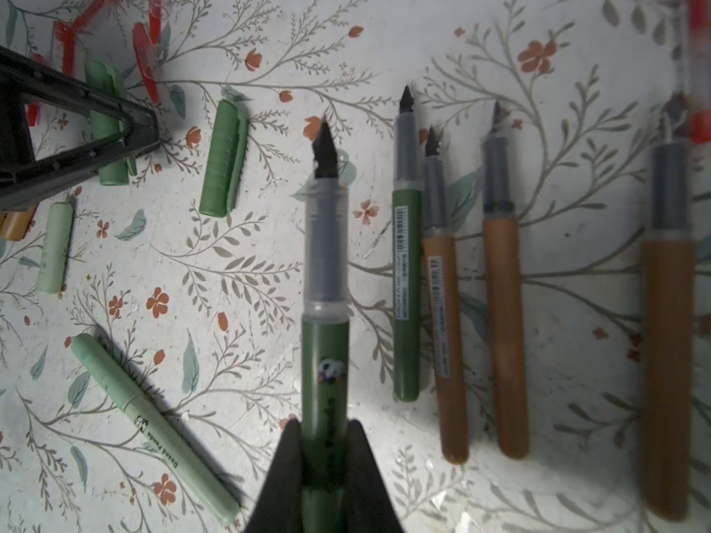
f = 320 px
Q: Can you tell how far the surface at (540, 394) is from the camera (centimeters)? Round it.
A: around 13 cm
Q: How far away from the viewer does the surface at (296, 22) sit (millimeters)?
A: around 163 mm
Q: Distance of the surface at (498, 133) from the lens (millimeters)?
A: around 126 mm
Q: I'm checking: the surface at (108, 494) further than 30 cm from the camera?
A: nope
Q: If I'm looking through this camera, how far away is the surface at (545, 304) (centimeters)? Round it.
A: around 13 cm
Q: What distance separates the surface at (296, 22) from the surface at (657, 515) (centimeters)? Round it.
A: around 23 cm
